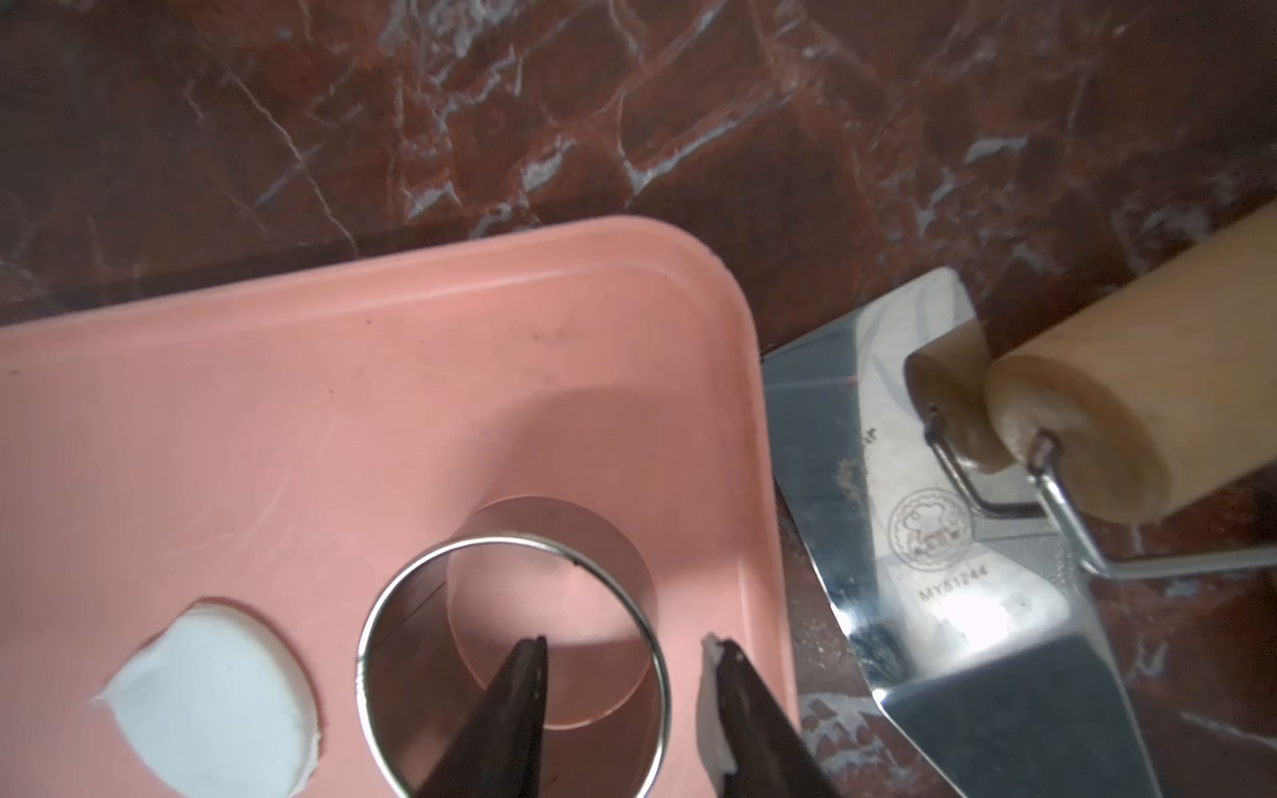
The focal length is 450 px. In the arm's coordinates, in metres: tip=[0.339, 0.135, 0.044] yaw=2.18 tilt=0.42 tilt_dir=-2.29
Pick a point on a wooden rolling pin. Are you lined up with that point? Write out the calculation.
Wooden rolling pin: at (1146, 380)
Where the gripper would land: (638, 586)
Gap right in the image ≈ 0.096 m
Gap up in the image ≈ 0.056 m
Image right, in the arm's axes = (cos(yaw), sin(yaw)) = (cos(2.18), sin(2.18)) = (-0.572, 0.820)
Image up, in the arm's axes = (-sin(yaw), cos(yaw)) = (-0.820, -0.572)
Move = gap right × image right + gap up × image up = 0.096 × (-0.572, 0.820) + 0.056 × (-0.820, -0.572) = (-0.101, 0.047) m
Target = tip + move = (0.339, 0.135) + (-0.101, 0.047) = (0.238, 0.182) m
Distance to move = √((-0.101)² + 0.047²) = 0.111 m
Lined up (within 0.02 m)? 0.111 ≥ 0.02, so no
